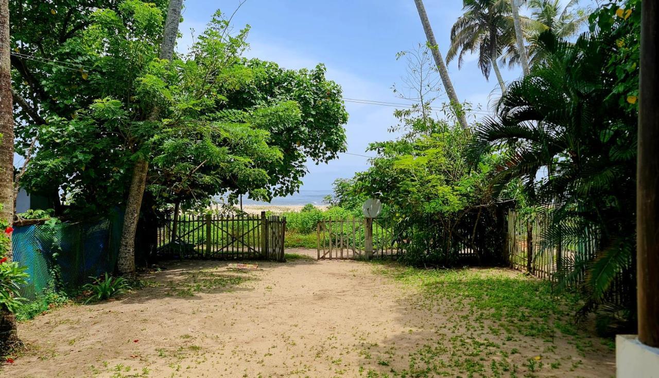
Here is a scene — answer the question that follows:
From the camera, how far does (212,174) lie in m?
12.2

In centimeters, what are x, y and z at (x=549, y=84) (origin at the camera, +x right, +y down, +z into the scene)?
(342, -162, 646)

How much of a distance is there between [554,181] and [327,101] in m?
9.70

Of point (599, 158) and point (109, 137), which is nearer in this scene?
point (599, 158)

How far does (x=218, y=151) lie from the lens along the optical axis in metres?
8.88

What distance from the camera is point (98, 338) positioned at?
240 inches

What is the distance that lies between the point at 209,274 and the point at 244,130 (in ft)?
15.5

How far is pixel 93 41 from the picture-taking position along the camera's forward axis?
9062 mm

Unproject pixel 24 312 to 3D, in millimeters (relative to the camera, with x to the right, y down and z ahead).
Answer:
(-5075, 2051, 6898)

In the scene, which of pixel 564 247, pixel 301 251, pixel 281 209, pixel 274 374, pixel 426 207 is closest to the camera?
pixel 274 374

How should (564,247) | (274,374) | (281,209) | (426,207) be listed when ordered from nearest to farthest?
(274,374) < (564,247) < (426,207) < (281,209)

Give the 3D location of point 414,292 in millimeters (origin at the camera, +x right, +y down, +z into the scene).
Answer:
(1862, 2256, 9062)

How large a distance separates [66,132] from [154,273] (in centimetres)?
462

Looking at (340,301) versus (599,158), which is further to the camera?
(340,301)

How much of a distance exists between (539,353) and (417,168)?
757 cm

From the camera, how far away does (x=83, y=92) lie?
383 inches

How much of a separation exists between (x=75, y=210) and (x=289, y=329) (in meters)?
6.53

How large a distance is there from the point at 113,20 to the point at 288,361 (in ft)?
26.2

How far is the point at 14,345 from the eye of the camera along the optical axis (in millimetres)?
5418

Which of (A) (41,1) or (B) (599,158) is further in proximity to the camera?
(A) (41,1)

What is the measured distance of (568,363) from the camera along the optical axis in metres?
4.80

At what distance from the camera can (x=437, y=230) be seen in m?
12.6

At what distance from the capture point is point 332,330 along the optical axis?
648 cm
